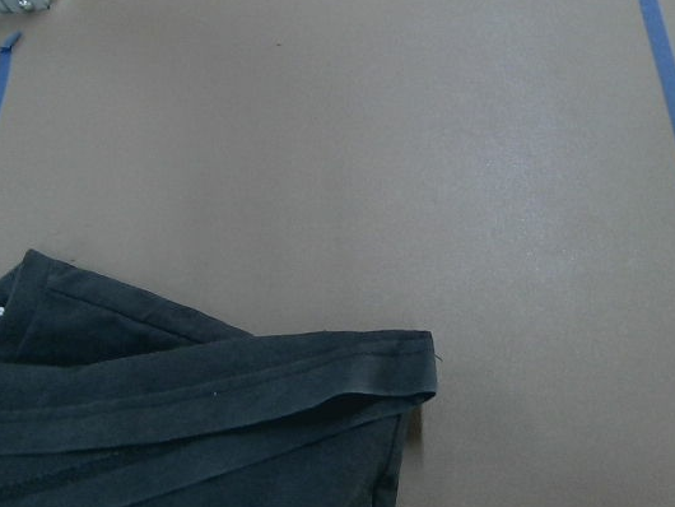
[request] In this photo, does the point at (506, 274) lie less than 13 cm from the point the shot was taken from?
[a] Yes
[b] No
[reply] b
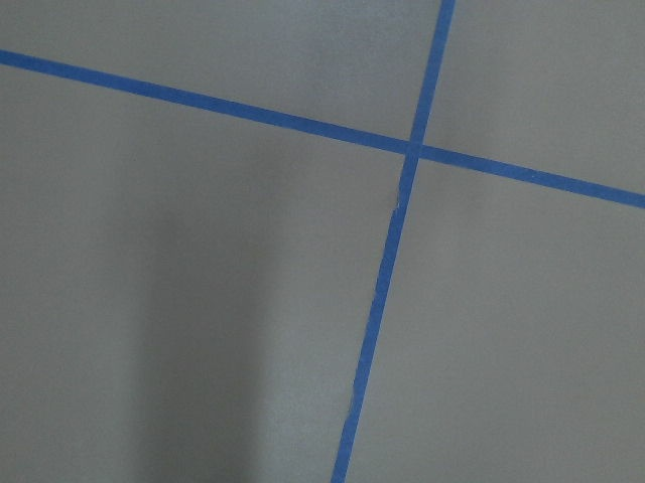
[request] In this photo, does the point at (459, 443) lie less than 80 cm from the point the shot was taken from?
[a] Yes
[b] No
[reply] a
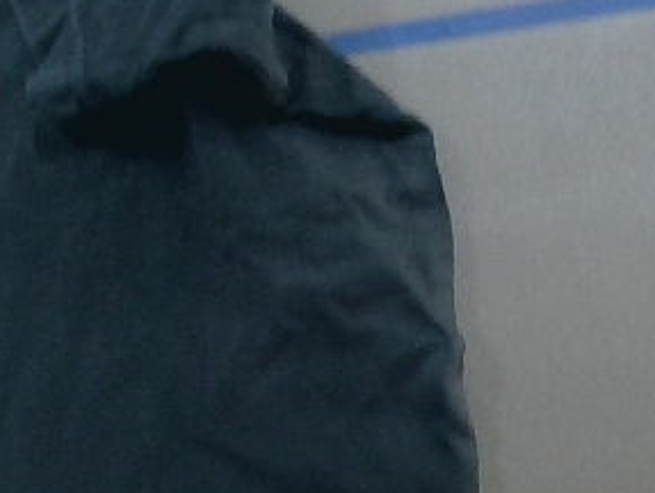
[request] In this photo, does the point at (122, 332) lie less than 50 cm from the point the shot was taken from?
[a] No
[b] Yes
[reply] b
